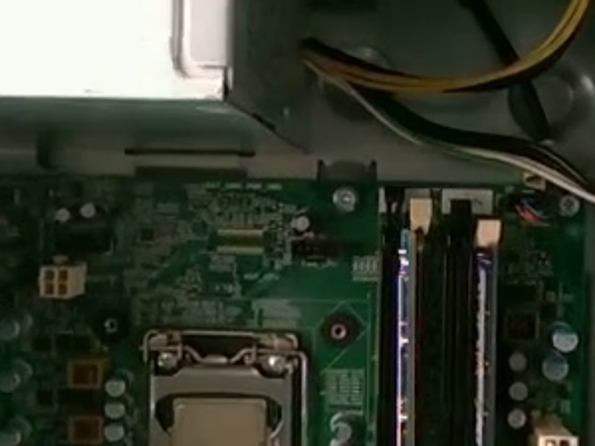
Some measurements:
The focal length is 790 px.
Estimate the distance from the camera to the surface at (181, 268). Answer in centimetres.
26.2
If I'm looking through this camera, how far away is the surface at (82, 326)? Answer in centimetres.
26.5
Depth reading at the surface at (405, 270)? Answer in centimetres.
24.8
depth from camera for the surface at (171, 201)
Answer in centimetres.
26.3
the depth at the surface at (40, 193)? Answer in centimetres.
26.5
